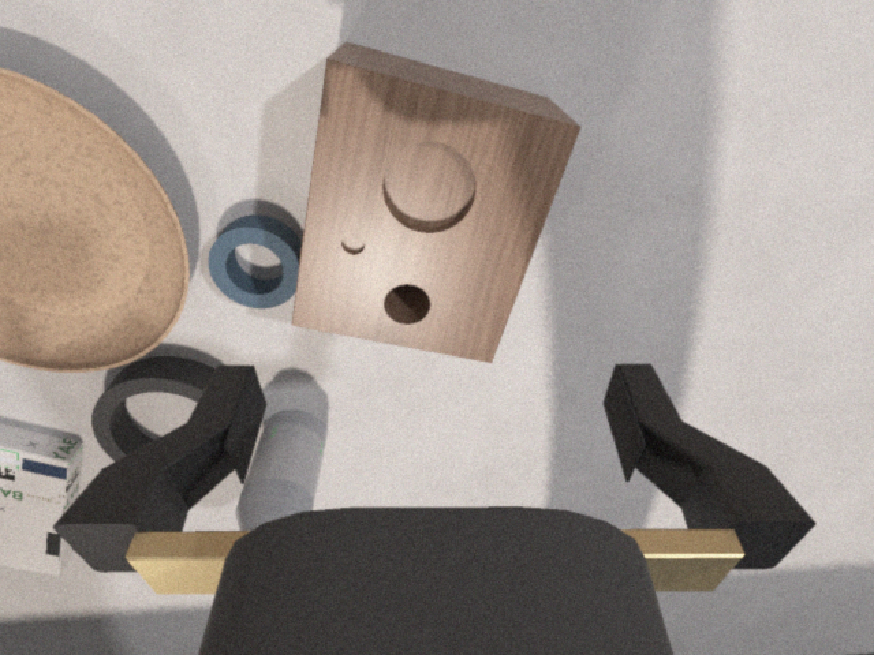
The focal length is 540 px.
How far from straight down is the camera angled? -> 33 degrees
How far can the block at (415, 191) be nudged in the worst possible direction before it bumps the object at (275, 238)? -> 0.004 m
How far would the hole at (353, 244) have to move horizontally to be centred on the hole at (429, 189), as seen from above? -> 0.043 m
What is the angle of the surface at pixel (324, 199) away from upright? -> 90 degrees
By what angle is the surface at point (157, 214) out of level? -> 30 degrees
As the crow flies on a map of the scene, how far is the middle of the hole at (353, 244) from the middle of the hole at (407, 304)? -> 0.040 m
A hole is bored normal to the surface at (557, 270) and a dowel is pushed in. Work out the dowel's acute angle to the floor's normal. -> 0 degrees
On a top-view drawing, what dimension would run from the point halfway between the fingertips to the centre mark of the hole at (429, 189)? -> 0.019 m
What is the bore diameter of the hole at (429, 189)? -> 0.040 m
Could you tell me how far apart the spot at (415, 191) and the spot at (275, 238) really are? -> 0.097 m
